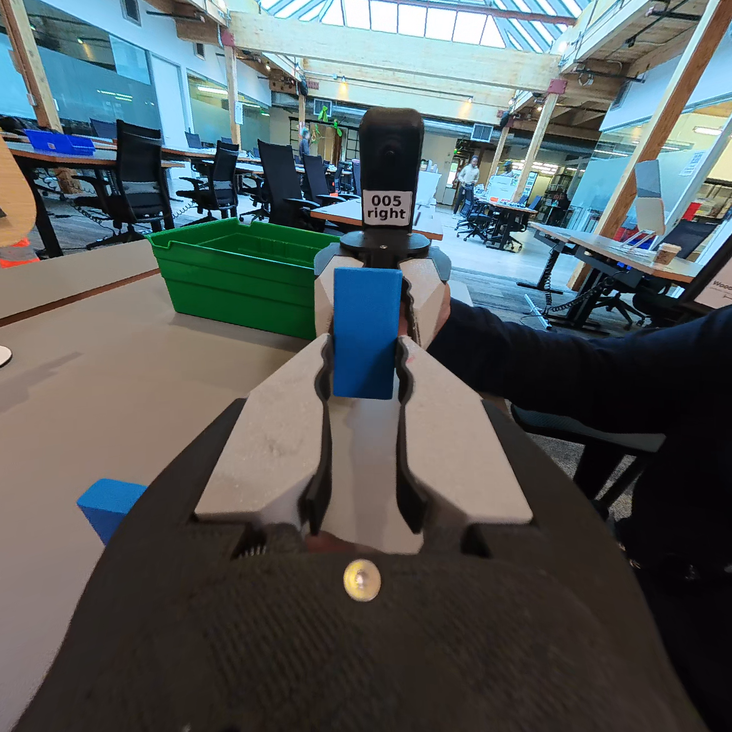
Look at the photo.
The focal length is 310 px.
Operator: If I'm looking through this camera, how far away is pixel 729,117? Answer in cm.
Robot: 339.0 cm
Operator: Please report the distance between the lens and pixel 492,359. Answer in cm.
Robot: 34.7 cm
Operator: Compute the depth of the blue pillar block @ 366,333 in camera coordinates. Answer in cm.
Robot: 13.4 cm
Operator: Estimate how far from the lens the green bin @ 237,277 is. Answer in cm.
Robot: 38.3 cm
